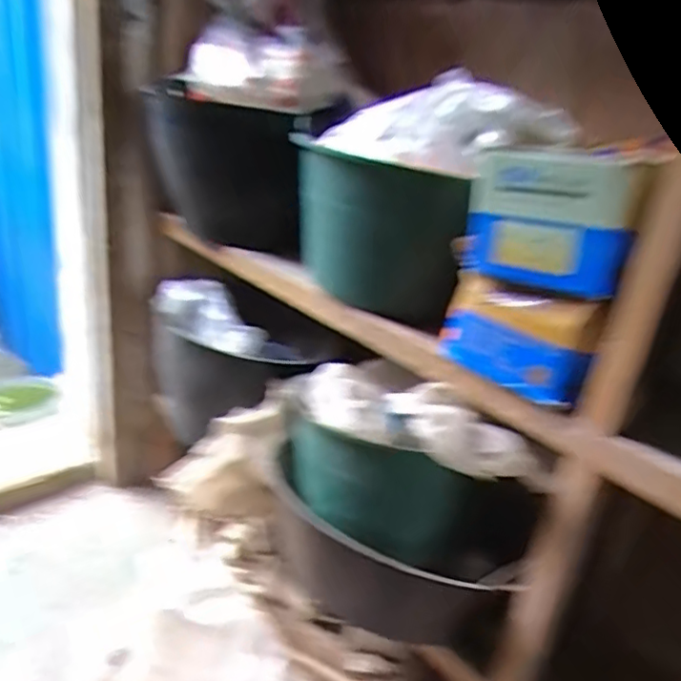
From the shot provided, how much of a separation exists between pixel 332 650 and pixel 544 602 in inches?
13.85

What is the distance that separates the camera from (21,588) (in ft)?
3.054

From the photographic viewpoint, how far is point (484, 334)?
0.552m

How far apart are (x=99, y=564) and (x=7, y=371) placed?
148.1 centimetres

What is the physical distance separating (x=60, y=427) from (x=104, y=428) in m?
0.763

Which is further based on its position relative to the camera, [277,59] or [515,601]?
[277,59]

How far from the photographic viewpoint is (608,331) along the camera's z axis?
46.3 cm

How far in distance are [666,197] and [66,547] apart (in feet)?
3.453

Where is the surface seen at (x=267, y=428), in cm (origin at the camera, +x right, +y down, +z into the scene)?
(-9.7, 11.7, 81.1)

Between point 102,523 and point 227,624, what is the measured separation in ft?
1.503

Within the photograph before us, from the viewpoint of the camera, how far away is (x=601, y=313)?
466 millimetres

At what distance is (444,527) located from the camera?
64.4cm

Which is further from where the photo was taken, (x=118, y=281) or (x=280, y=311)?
(x=118, y=281)

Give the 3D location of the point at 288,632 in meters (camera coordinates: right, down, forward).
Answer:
(-0.072, 0.403, 0.845)

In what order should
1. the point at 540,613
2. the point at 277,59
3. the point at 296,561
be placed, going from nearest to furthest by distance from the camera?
the point at 540,613 < the point at 277,59 < the point at 296,561

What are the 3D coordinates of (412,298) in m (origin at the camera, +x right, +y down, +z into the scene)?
(0.083, -0.049, 0.707)

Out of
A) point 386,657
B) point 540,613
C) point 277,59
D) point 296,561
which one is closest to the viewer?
point 540,613

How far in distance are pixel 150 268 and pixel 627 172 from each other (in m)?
0.853

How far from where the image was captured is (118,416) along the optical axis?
3.924ft

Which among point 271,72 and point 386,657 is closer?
point 271,72

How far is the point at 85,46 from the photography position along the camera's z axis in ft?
2.715

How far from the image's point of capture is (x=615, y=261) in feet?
1.467

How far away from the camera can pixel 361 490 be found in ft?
2.157
